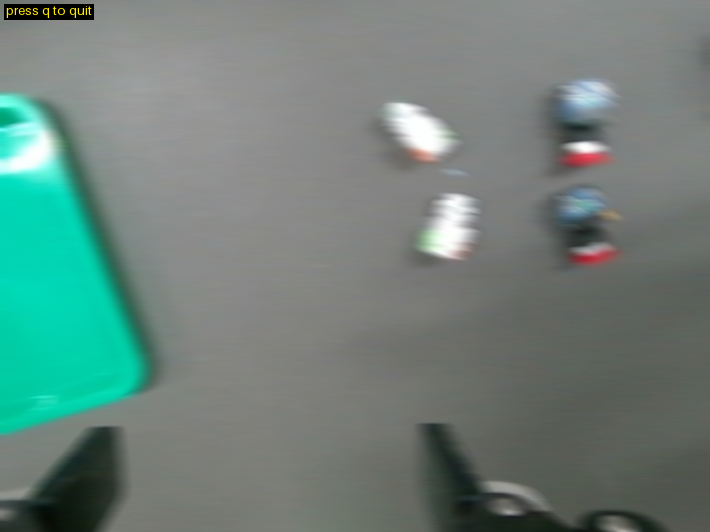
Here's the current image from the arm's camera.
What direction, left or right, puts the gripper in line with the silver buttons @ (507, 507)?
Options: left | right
right
